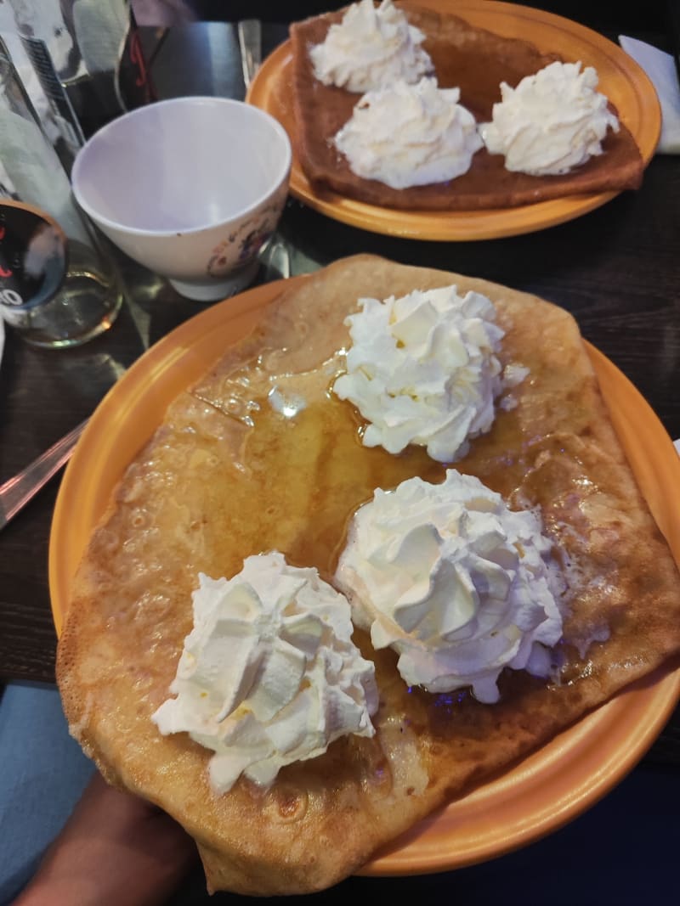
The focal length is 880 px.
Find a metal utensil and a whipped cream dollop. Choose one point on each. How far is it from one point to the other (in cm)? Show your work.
Metal utensil: at (250, 47), depth: about 58.7 cm
Whipped cream dollop: at (269, 672), depth: about 30.6 cm
Gap across the image: about 34.9 cm
Depth gap = 58.7 - 30.6 = 28.1 cm
Distance = sqrt(gap across the image^2 + depth gap^2) = sqrt(34.9^2 + 28.1^2) = 44.8 cm
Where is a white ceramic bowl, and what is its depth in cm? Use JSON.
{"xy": [188, 188], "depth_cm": 46.8}
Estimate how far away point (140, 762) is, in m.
0.32
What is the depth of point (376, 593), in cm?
33.0
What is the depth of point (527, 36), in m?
0.57
